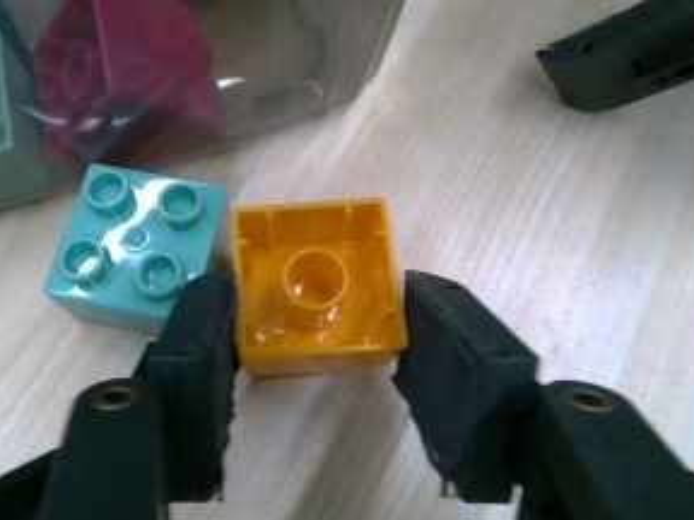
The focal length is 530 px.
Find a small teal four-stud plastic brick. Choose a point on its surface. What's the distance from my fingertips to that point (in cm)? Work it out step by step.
Where the fingertips would meet: pixel (318, 323), depth ≈ 11.4 cm
Small teal four-stud plastic brick: pixel (138, 239), depth ≈ 11.0 cm
Forward = object depth − fingertip depth = 11.0 − 11.4 = -0.4 cm
Right of the fingertips ≈ -3.8 cm
Down from the fingertips ≈ -1.8 cm
Total distance = √(forward² + right² + down²) = √((-0.4)² + (-3.8)² + (-1.8)²) = 4.2 cm
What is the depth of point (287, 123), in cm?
13.5
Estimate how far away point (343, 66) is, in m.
0.120
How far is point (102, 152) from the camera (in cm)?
12.2
